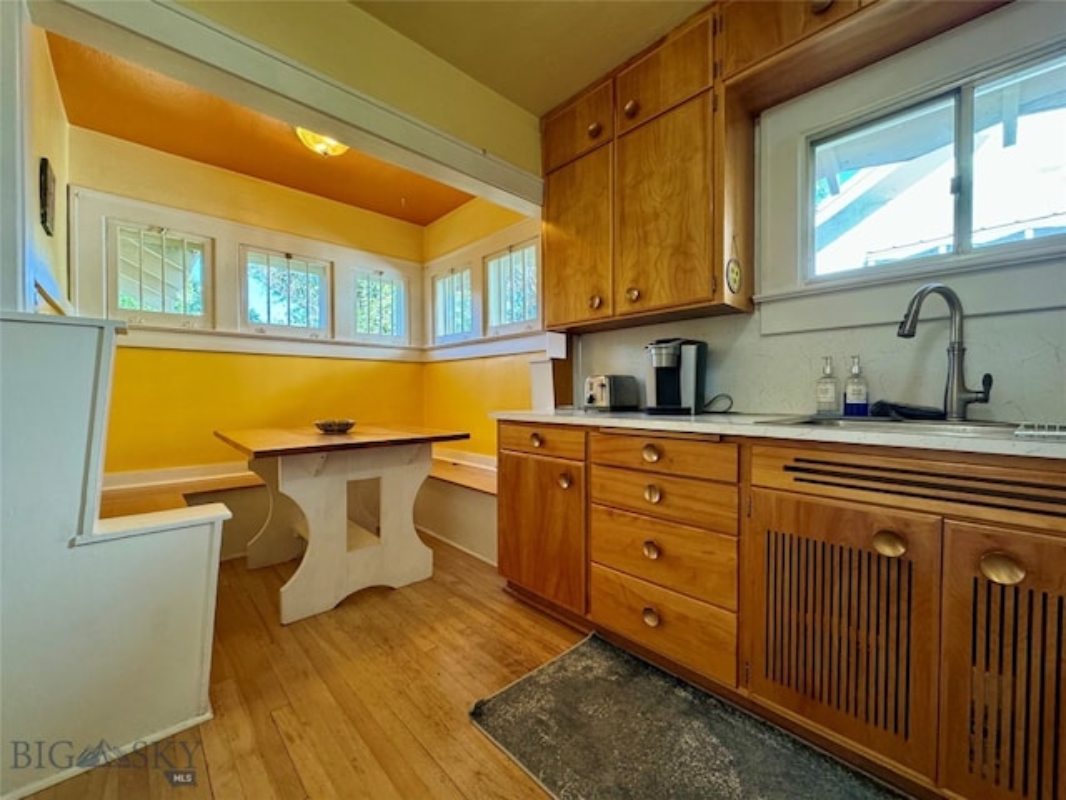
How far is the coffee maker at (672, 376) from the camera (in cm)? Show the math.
Edge pixels: (676, 338), (676, 411)
Real size ≈ 31.2 cm
Size in the image = 411 - 338 = 73 px
Focal length ≈ 430 px
Depth = focal length * real size / size in the image = 430 * 31.2 / 73 = 183.8 cm
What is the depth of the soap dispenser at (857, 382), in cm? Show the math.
Edge pixels: (856, 355), (855, 417)
Real size ≈ 21.3 cm
Size in the image = sqrt((856 - 855)^2 + (417 - 355)^2) = 62 px
Depth = focal length * real size / size in the image = 430 * 21.3 / 62 = 147.7 cm
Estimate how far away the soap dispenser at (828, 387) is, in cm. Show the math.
Edge pixels: (827, 356), (827, 418)
Real size ≈ 22.3 cm
Size in the image = 418 - 356 = 62 px
Depth = focal length * real size / size in the image = 430 * 22.3 / 62 = 154.7 cm
